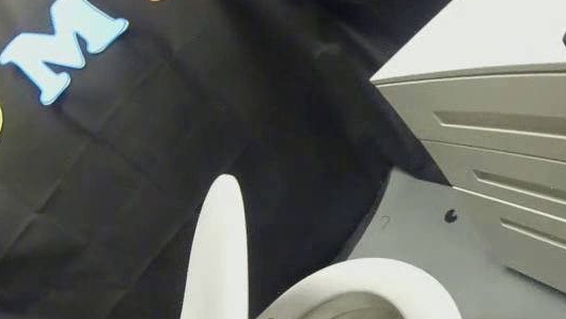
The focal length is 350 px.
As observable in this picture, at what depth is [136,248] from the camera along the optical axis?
3.073 feet

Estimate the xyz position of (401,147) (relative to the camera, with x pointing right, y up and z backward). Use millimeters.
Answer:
(452, 61, -1294)

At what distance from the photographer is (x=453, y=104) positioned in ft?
1.233

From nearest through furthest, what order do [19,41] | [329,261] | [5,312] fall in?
[5,312] → [19,41] → [329,261]

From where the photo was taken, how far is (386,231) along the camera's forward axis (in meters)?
1.140

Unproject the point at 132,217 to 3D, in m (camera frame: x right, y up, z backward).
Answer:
(-0.438, -0.187, -0.942)

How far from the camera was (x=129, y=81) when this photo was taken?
96.3 centimetres

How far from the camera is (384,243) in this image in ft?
3.621

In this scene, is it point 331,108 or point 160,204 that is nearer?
point 160,204

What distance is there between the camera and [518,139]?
0.320 m

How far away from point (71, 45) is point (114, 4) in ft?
0.688

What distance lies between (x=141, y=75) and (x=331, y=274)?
2.847ft

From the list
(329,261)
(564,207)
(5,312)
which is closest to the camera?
(564,207)

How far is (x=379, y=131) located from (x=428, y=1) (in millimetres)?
605

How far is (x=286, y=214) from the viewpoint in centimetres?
114.0

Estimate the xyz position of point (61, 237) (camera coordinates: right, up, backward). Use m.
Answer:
(-0.646, -0.242, -0.850)

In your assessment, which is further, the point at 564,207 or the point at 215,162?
the point at 215,162

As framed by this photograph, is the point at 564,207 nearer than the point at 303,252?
Yes

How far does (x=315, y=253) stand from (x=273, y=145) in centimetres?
45.2

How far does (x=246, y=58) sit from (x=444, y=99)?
85.6cm

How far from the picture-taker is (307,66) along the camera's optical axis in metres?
1.212

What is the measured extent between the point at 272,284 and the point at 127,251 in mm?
493

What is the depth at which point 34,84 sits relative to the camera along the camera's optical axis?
846mm
